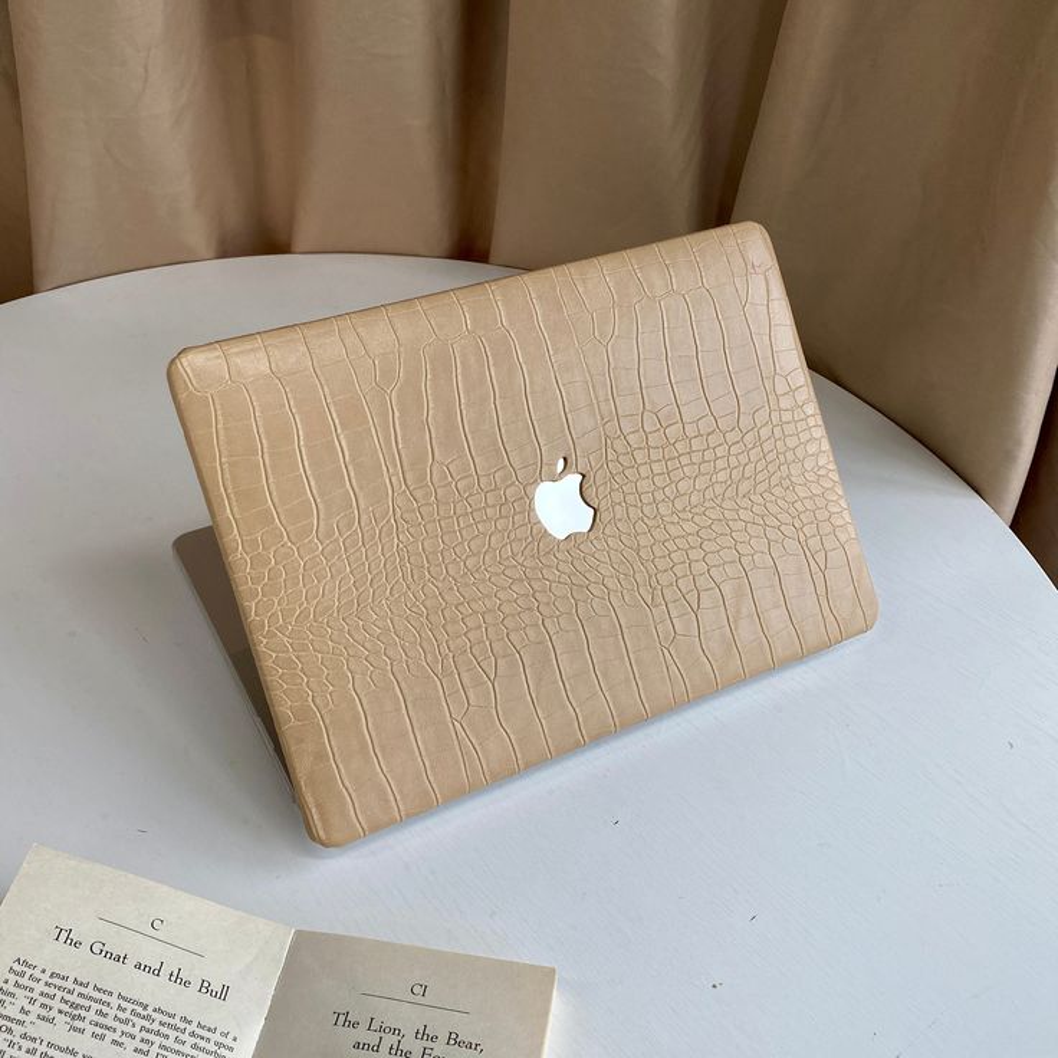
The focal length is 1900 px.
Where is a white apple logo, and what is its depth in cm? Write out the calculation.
Location: (562, 505)
Edge pixels: (555, 466), (571, 532)
Span in the image = √((571 − 555)² + (532 − 466)²) = 68 px
True span ≈ 3.2 cm
Depth = focal length × true span / span in the image = 1900 × 3.2 / 68 = 89.4 cm
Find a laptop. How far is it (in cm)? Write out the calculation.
Location: (521, 516)
Edge pixels: (239, 608), (820, 419)
Span in the image = √((820 − 239)² + (608 − 419)²) = 611 px
True span ≈ 28.4 cm
Depth = focal length × true span / span in the image = 1900 × 28.4 / 611 = 88.3 cm
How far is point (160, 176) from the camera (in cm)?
114.0
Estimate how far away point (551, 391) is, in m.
0.889
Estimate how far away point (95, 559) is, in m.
0.978
